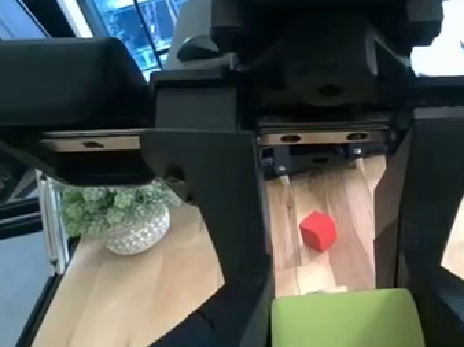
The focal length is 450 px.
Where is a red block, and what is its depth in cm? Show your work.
Position in the image: (316, 226)
Edge pixels: (305, 218), (331, 244)
Apparent size = sqrt((331 - 305)^2 + (244 - 218)^2) = 37 px
Real size ≈ 4.3 cm
Depth = focal length * real size / apparent size = 450 * 4.3 / 37 = 52.3 cm
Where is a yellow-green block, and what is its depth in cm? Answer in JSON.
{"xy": [346, 333], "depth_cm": 8.6}
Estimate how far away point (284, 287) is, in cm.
49.1
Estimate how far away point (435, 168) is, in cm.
12.7
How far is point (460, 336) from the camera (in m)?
0.069
